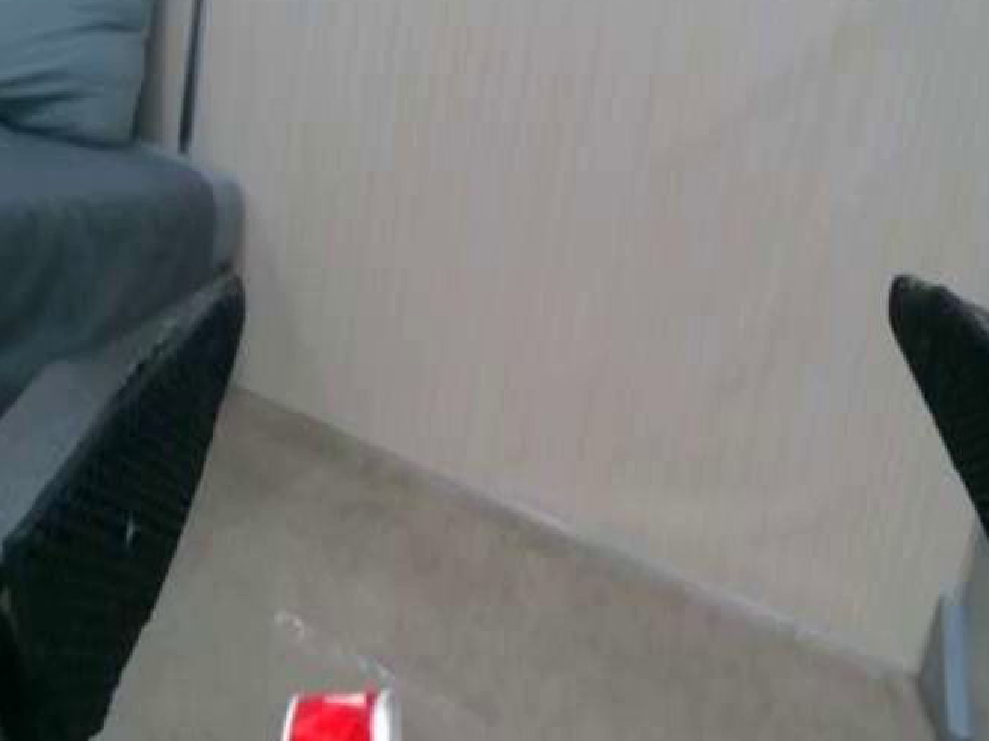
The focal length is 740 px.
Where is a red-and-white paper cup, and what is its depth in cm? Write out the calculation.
Pixel: (334, 731)
Endpoints: (283, 730), (399, 730)
Span in pixels = 399 − 283 = 116 px
Physical span ≈ 10.5 cm
Distance from the camera = focal length × physical span ÷ span in pixels = 740 × 10.5 ÷ 116 = 67.0 cm
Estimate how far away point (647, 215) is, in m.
1.114
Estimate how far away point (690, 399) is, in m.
1.135
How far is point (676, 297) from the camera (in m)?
1.119
